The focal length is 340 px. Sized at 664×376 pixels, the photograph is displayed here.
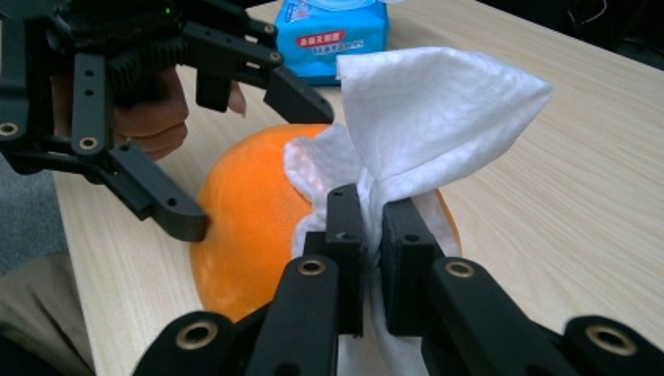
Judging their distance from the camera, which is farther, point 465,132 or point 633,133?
point 633,133

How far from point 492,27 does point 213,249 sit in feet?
1.658

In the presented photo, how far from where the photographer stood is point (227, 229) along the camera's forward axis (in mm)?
109

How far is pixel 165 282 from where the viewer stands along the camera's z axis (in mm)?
221

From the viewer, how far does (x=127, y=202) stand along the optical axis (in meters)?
0.127

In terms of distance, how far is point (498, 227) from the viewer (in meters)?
0.249

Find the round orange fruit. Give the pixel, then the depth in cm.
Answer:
(251, 212), 10.6 cm

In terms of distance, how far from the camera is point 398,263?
2.87 inches

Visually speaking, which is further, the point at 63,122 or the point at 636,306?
the point at 636,306

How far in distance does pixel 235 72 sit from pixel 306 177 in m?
0.100

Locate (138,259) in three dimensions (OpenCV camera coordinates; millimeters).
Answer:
(-133, 49, 233)

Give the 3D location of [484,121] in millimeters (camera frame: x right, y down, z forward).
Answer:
(40, -17, 89)

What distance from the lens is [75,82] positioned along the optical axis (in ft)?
0.440

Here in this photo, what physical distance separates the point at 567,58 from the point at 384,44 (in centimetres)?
24.6

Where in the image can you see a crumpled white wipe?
[423, 110]

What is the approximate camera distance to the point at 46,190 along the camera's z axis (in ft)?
3.808

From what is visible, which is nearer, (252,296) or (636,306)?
(252,296)

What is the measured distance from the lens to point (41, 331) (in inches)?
11.15

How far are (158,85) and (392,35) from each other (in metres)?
0.355
